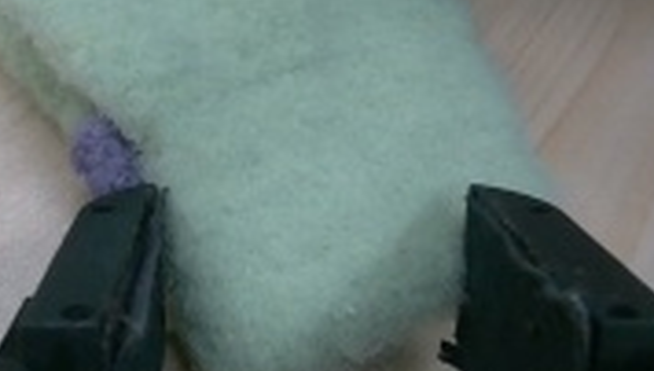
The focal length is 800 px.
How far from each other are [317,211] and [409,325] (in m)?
0.017

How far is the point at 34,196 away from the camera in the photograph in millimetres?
112

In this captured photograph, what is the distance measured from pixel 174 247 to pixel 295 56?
0.093 ft

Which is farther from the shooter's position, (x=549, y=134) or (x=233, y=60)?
(x=549, y=134)

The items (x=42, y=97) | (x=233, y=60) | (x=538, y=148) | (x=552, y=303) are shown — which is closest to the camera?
(x=552, y=303)

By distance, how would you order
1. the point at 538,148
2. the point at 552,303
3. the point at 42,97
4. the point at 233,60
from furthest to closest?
the point at 538,148
the point at 42,97
the point at 233,60
the point at 552,303

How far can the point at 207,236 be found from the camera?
88mm

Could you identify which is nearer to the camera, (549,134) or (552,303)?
(552,303)

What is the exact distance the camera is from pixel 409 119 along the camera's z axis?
0.100m

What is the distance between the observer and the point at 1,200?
0.111 meters

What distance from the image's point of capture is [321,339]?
0.293ft

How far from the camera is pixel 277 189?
9.1 cm

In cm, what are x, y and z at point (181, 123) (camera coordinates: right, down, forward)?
(-1.7, -0.7, 9.2)

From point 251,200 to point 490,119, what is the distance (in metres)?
0.035

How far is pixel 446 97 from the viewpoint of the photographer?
10.4 centimetres

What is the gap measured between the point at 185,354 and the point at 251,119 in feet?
0.112

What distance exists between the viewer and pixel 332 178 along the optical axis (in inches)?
3.67

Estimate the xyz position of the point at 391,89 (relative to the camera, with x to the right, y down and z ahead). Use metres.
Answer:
(0.008, -0.012, 0.101)

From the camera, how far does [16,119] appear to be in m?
0.117

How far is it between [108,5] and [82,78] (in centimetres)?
1.3

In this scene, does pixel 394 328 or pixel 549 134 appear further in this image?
pixel 549 134

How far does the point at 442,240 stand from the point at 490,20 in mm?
72

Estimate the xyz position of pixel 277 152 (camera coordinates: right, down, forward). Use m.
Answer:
(-0.006, -0.004, 0.093)
